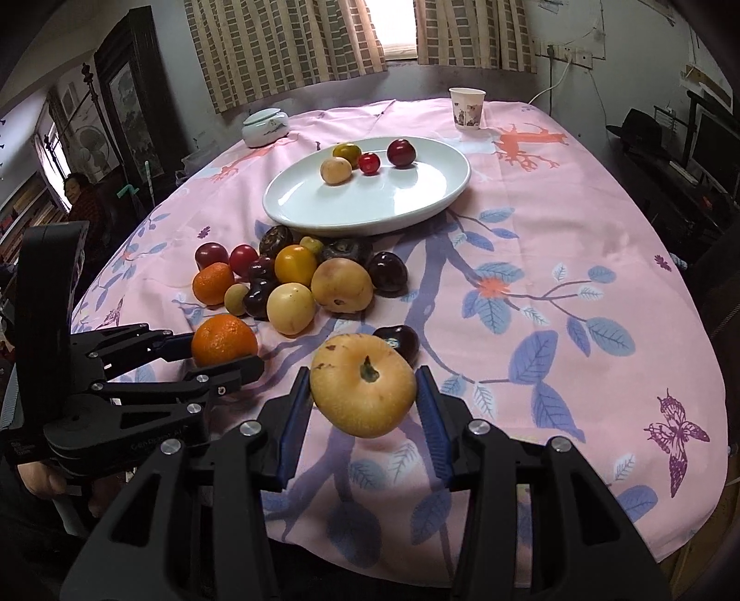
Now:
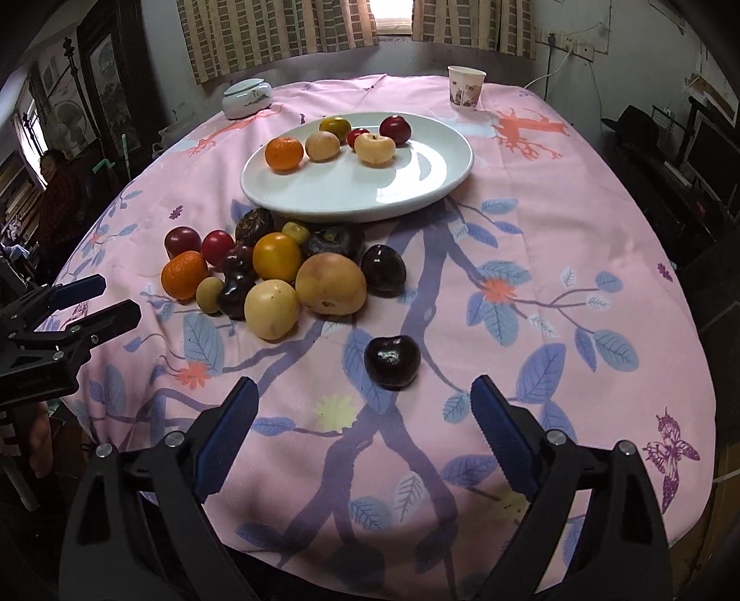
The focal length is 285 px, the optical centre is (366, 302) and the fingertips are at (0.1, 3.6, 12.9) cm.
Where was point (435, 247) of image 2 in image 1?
[436, 253]
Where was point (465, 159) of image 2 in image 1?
[462, 174]
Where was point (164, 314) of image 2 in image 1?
[194, 318]
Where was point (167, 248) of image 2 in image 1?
[197, 261]
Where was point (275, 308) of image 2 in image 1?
[293, 305]
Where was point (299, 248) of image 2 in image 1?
[315, 257]
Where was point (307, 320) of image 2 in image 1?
[322, 318]
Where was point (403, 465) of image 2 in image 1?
[400, 434]
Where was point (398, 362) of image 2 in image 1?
[398, 347]
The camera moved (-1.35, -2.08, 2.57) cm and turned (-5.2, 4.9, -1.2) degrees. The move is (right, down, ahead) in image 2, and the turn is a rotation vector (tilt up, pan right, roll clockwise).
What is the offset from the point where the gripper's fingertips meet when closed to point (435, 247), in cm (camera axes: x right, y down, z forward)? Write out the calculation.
In image 1: (436, 253)
Lens distortion: small
Without the rotation = (436, 253) rotated by (5.2, -4.9, 1.2) degrees = (413, 228)
Disparity in x = 413 - 435 = -22 px
Pixels from centre = 413 - 366 = 47 px
Depth = (focal length * move right - pixels from centre * move ahead) / disparity = (285 * (-1.35) - 47 * 2.57) / (-22) = (-384.75 - 120.79) / (-22) = -505.54 / (-22) = 23.0 cm
Right of the camera ≈ 5.8 cm
Down from the camera ≈ -4.6 cm
From the fingertips = (right, down, depth) - fingertips = (5.8, -4.6, 23.0) - (0.1, 3.6, 12.9) = (5.7, -8.2, 10.1) cm
Would closing now pinch that exact spot? no
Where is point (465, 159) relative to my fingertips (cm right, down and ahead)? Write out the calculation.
In image 1: (462, 174)
Lens distortion: significant, but it mostly cancels in the depth
Without the rotation = (462, 174) rotated by (5.2, -4.9, 1.2) degrees = (442, 147)
Disparity in x = 442 - 465 = -23 px
Pixels from centre = 442 - 366 = 76 px
Depth = (focal length * move right - pixels from centre * move ahead) / disparity = (285 * (-1.35) - 76 * 2.57) / (-23) = (-384.75 - 195.32) / (-23) = -580.07 / (-23) = 25.2 cm
Right of the camera ≈ 10.1 cm
Down from the camera ≈ -14.6 cm
From the fingertips = (right, down, depth) - fingertips = (10.1, -14.6, 25.2) - (0.1, 3.6, 12.9) = (10.0, -18.2, 12.3) cm
Would closing now pinch that exact spot? no
